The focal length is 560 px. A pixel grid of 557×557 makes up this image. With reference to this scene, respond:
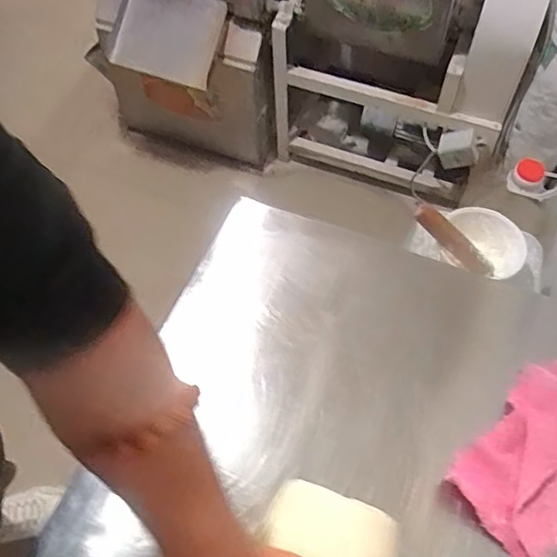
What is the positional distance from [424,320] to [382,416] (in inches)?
5.65

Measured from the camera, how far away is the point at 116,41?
162.1cm

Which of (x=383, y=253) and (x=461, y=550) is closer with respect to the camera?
(x=461, y=550)

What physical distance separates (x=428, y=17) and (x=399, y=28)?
95 millimetres

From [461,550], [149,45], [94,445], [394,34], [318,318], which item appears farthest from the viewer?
[149,45]

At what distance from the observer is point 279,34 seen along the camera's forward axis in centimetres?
156.4

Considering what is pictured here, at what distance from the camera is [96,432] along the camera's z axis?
37.7cm

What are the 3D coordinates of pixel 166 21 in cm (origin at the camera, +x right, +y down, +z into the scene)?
(-30.4, -71.1, 160.0)

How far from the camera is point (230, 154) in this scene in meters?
1.926

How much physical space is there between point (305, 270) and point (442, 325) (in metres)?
0.199

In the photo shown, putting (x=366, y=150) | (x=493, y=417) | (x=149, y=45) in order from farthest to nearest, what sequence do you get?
(x=366, y=150) > (x=149, y=45) > (x=493, y=417)

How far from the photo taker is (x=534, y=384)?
0.661 m

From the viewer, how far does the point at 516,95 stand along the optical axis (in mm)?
1489

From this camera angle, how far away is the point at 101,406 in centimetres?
37.3

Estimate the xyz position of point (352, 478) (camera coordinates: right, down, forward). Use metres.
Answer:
(0.085, 0.228, 0.623)

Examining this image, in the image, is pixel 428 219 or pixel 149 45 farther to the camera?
pixel 149 45

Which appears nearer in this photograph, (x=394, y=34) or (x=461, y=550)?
(x=461, y=550)

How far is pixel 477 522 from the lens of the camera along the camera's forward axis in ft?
1.903

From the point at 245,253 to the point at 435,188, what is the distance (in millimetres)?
1205

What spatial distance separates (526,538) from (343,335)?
0.310 m

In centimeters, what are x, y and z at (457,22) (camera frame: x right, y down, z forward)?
(48.0, -68.1, 146.0)

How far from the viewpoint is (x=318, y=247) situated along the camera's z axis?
78.0 centimetres

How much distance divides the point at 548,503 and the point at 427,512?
13.6 centimetres
